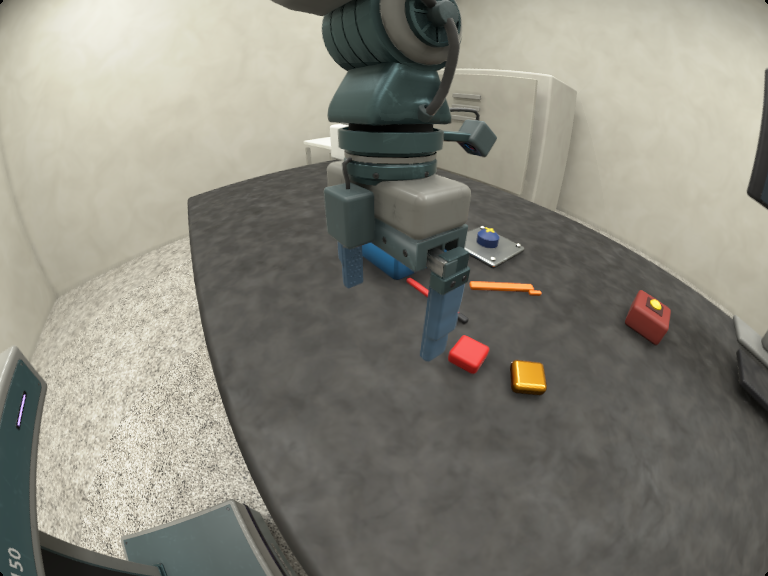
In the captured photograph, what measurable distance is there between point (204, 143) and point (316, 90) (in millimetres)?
1320

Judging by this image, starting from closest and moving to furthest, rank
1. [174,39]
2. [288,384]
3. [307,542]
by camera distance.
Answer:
[307,542] → [288,384] → [174,39]

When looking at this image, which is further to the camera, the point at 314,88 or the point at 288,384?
the point at 314,88

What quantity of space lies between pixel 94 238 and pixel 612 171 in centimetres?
559.0

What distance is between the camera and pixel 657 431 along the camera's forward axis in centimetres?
24.1

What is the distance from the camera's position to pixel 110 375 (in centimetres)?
111.1

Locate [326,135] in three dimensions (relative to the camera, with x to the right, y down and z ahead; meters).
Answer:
(-0.662, -1.755, 2.948)

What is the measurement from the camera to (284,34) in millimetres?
1998

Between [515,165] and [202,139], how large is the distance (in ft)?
9.80

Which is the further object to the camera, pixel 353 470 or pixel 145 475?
pixel 145 475

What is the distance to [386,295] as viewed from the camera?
0.50m

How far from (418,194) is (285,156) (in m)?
3.19

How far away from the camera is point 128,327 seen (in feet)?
4.73

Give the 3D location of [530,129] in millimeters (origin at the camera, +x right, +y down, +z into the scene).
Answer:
(1259, -1362, 1990)

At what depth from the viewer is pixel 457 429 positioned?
0.30 metres

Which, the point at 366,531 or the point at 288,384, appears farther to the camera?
the point at 288,384

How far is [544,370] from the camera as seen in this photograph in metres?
0.34

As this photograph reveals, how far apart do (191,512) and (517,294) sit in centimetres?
130.4

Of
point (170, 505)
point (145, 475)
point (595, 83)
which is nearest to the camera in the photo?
point (170, 505)

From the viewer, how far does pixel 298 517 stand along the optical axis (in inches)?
8.36

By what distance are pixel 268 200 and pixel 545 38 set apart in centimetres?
380.0

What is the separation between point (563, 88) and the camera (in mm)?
1923

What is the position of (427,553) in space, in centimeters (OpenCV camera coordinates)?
(4.1, 24.8, 18.5)
